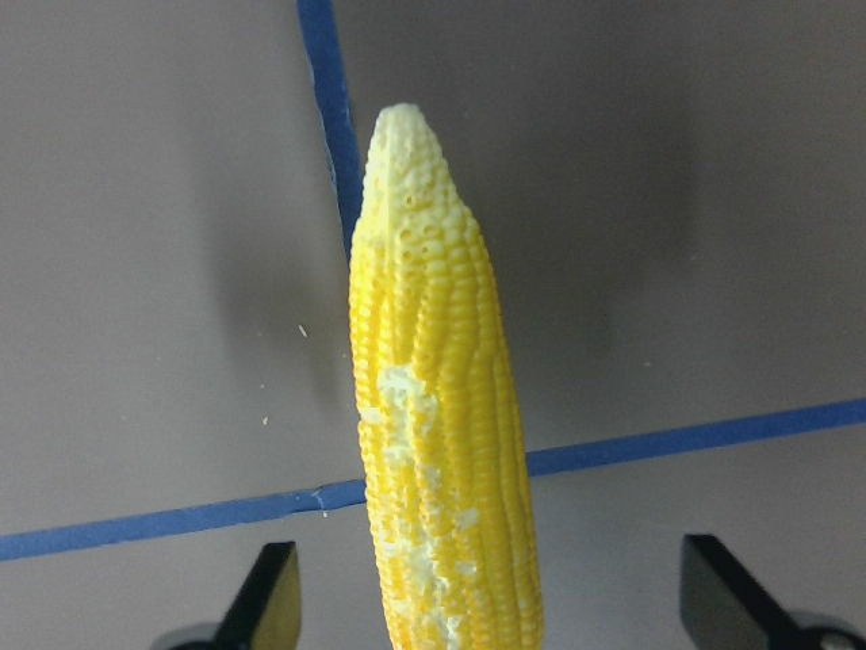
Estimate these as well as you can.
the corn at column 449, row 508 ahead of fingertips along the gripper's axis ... 2 cm.
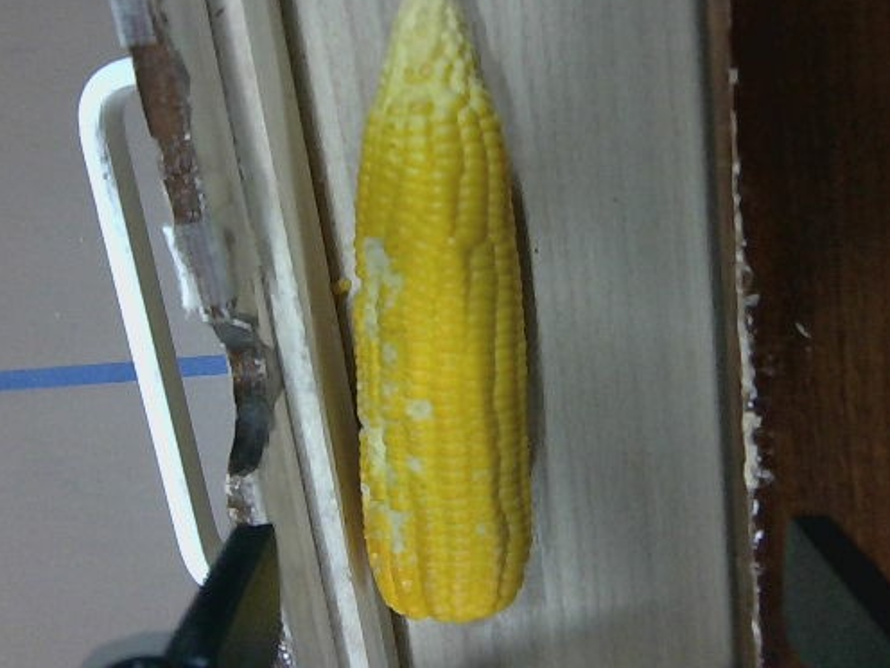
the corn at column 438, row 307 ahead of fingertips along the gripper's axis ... 6 cm.
